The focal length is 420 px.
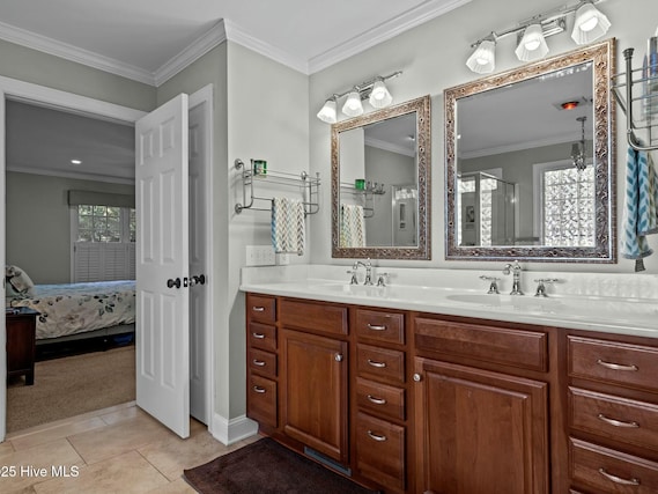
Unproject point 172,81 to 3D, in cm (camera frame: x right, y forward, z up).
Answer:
(-108, 293, 115)

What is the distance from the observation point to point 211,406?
8.34ft

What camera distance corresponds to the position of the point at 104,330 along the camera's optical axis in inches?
191

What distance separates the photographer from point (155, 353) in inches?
106

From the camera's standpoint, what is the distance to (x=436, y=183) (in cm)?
221

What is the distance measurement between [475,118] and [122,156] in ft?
16.1

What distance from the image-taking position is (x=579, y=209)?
5.70 feet

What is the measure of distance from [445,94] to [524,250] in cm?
91

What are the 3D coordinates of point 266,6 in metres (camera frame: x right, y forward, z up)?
(-0.33, 2.22, 1.27)

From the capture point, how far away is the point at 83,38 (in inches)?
101

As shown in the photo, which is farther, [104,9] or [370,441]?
[104,9]

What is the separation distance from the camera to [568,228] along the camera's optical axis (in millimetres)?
1765

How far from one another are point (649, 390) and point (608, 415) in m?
0.13

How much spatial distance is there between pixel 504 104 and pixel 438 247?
2.52 feet

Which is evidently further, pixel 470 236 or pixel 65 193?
pixel 65 193

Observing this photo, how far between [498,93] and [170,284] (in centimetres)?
203

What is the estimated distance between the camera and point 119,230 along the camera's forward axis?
23.5 ft

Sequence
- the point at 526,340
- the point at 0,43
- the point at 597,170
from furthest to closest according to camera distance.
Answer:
the point at 0,43, the point at 597,170, the point at 526,340

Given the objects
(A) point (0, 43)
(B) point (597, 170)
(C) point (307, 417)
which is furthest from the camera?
(A) point (0, 43)

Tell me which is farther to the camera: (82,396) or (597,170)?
(82,396)

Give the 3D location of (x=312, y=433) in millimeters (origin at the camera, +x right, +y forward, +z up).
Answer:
(-77, 2041, -911)

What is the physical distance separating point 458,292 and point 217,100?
176 centimetres

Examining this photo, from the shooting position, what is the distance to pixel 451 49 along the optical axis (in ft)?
7.02
